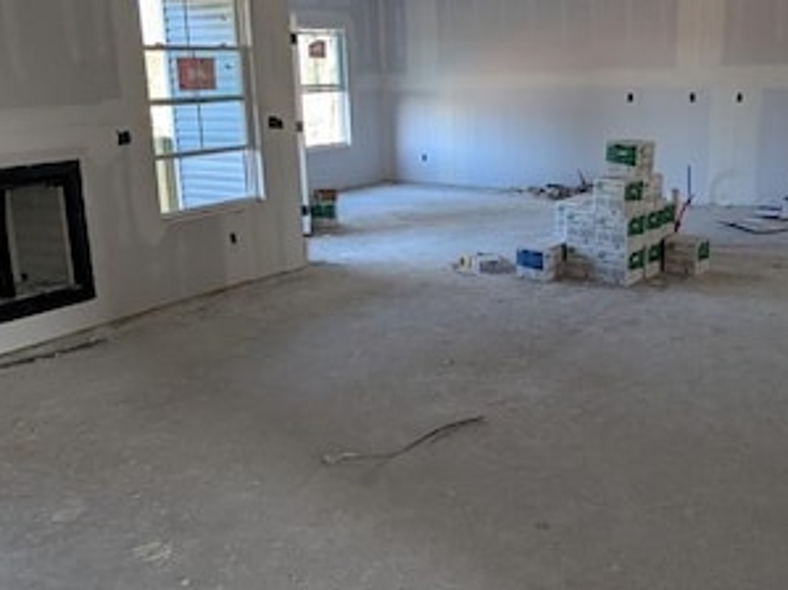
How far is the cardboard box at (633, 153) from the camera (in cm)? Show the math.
Opposite edges: (605, 152), (654, 155)
Actual size: about 35.7 cm
Size in the image = sqrt((654 - 605)^2 + (155 - 152)^2) = 49 px
Focal length: about 780 px
Distance = focal length * actual size / size in the image = 780 * 35.7 / 49 = 568.3 cm
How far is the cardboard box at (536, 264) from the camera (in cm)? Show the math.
Opposite edges: (513, 261), (565, 261)
Actual size: about 37.7 cm
Size in the image = 565 - 513 = 52 px
Distance = focal length * actual size / size in the image = 780 * 37.7 / 52 = 565.5 cm
